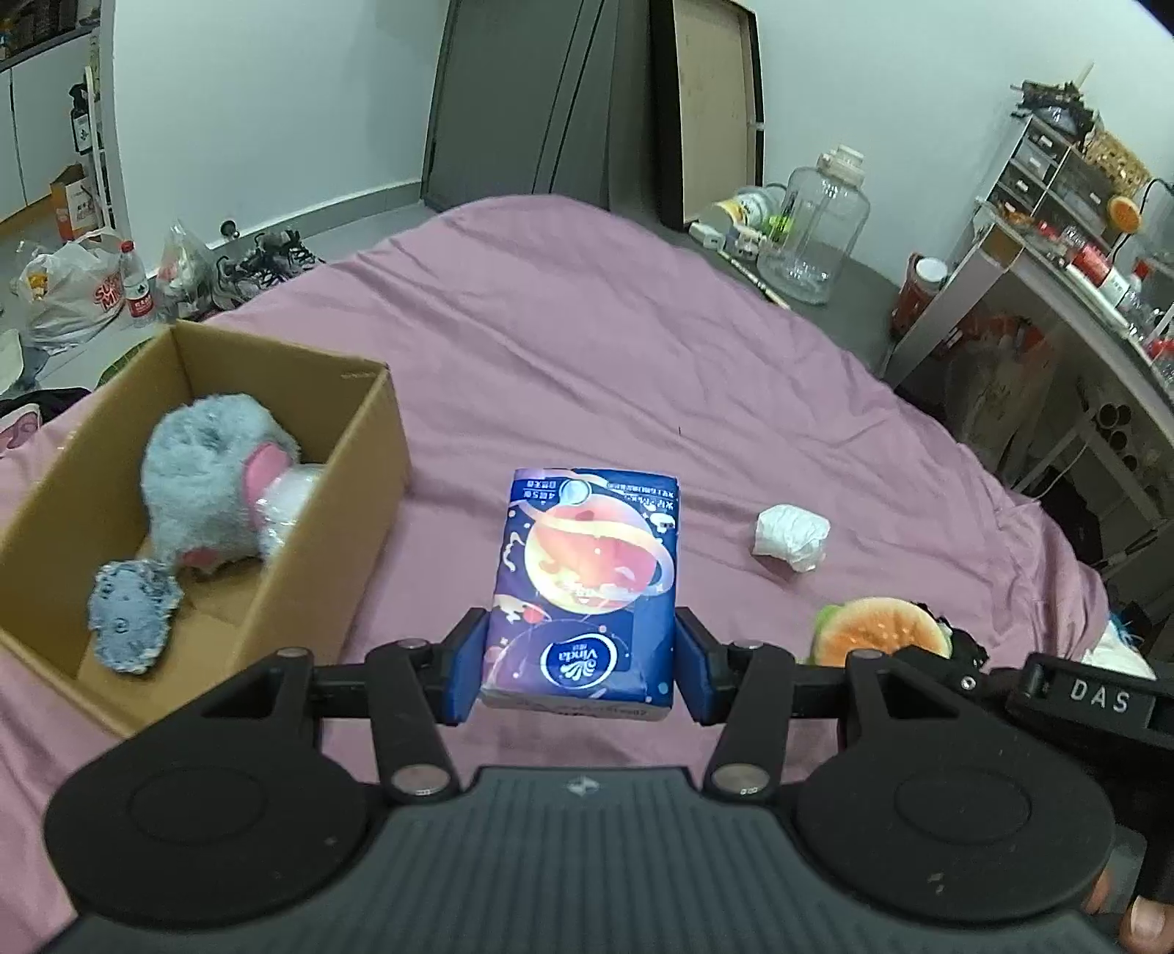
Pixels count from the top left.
Prompt: What's the range from the camera to the pink bedsheet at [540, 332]? Answer in centimetres. No need to be exact.
Response: approx. 44 cm

Prompt: Planning a pinch grasp on the blue tissue pack: how wide is it? Answer in centimetres. No need to be exact.
Response: approx. 5 cm

Prompt: From the cardboard box at [279, 594], how far is the blue tissue pack at [585, 594]? Answer in centimetres. No need to be exact.
Response: approx. 12 cm

Prompt: The cardboard box at [279, 594] is how far from the camera? Answer in centimetres. No need to be exact.
Response: approx. 18 cm

